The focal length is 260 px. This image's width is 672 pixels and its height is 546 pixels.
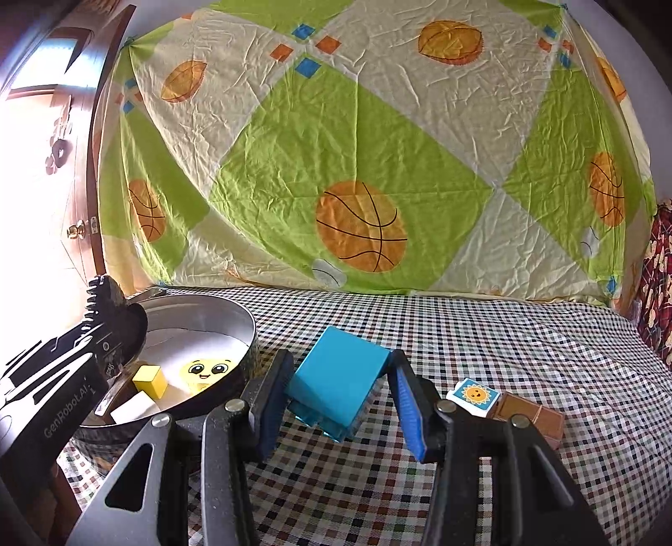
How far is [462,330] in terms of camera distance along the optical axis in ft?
1.108

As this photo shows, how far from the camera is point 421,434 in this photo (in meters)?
0.064

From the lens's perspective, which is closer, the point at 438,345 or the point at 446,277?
the point at 438,345

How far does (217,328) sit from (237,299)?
15.6 centimetres

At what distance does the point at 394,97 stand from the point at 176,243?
0.539 m

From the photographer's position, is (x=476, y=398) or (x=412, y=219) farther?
(x=412, y=219)

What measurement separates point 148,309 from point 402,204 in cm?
43.1

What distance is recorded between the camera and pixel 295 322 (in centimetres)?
38.9

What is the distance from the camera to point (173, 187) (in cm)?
47.9

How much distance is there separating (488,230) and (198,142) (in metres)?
0.578

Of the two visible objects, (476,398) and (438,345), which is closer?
(476,398)

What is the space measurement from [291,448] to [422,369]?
16.7 cm

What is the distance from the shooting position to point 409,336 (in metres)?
0.336

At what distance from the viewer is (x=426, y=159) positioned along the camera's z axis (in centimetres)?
37.5

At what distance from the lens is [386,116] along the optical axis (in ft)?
1.197

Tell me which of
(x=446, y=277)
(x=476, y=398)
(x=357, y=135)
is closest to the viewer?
(x=476, y=398)

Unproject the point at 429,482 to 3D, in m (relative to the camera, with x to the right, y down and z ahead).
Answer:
(0.067, 0.147, 0.129)

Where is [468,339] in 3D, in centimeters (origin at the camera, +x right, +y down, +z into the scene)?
(18.3, 8.9, 31.6)

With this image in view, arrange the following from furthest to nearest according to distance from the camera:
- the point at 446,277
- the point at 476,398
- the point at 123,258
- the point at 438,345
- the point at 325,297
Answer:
the point at 123,258 → the point at 325,297 → the point at 446,277 → the point at 438,345 → the point at 476,398

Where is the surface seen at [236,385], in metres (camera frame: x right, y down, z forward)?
(-0.074, 0.082, 0.167)

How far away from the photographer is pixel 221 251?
1.678ft

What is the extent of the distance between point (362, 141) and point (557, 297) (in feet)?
1.576

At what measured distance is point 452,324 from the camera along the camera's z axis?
0.357 metres
